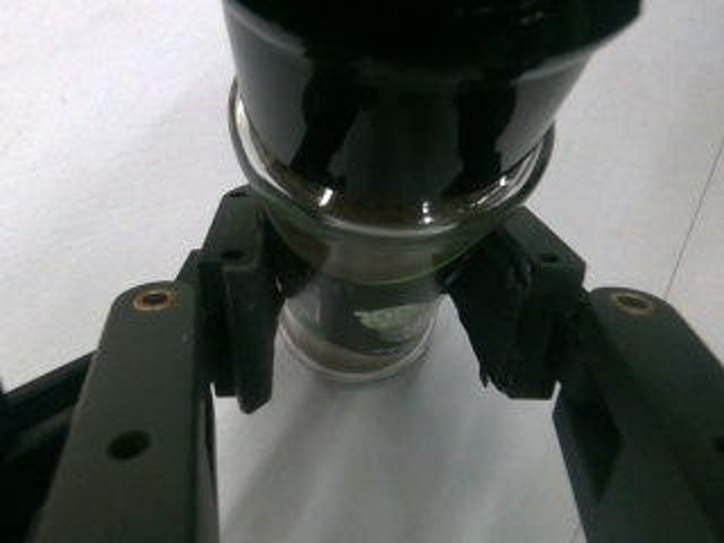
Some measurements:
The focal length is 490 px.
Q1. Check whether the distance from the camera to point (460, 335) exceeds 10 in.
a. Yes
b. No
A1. b.

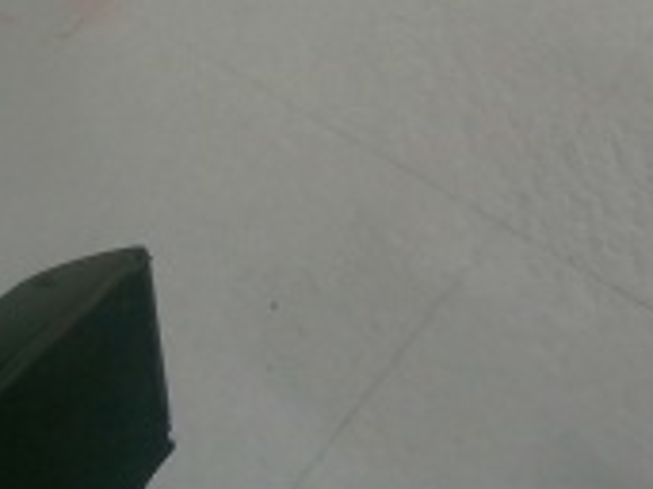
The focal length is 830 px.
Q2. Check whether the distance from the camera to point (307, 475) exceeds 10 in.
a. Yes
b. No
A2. b.

